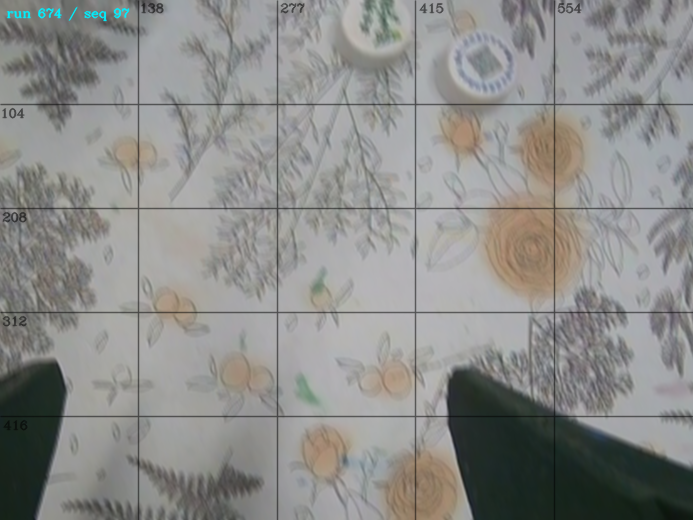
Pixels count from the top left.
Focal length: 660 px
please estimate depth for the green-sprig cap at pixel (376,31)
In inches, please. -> 10.5 inches.
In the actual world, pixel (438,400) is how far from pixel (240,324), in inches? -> 3.2 inches.
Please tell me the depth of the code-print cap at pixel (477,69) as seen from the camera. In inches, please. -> 10.7 inches.
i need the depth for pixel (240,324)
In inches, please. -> 9.6 inches.
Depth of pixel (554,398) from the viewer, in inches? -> 10.4 inches.
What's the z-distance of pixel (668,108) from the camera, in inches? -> 11.8 inches.
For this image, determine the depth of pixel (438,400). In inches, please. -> 10.0 inches.
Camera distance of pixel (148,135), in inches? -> 9.9 inches.
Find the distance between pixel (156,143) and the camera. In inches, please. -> 9.9 inches.
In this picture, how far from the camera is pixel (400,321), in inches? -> 10.1 inches.
